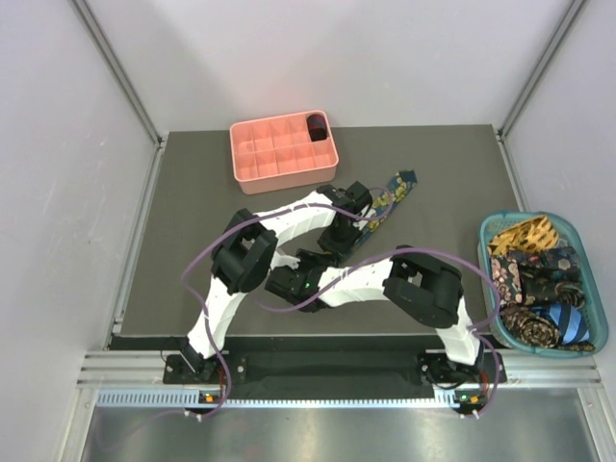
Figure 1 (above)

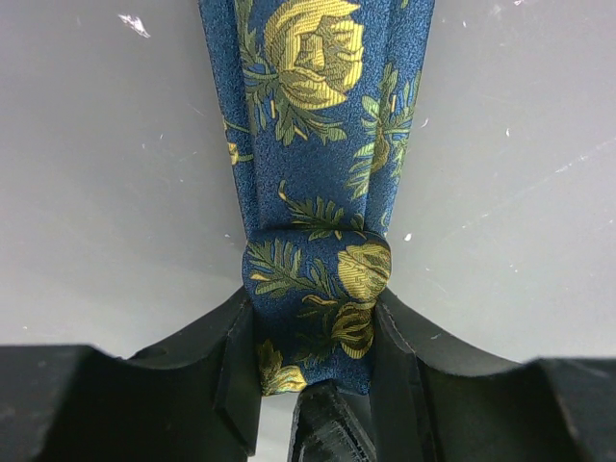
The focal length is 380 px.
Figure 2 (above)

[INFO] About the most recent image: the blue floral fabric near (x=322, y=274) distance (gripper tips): 1.7 in
